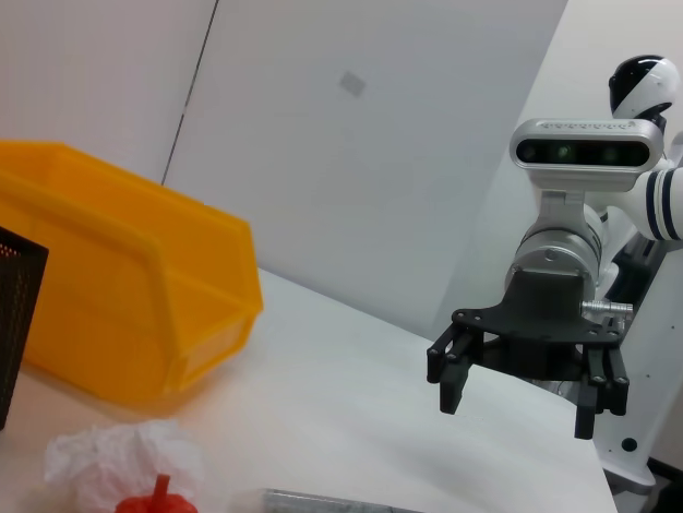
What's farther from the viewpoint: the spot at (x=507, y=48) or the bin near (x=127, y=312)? spot at (x=507, y=48)
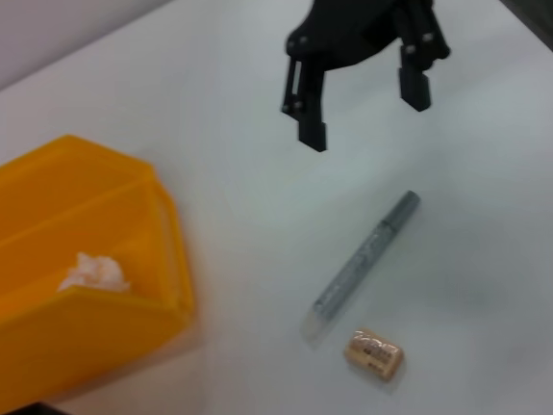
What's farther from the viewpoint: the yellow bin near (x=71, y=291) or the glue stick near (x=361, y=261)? glue stick
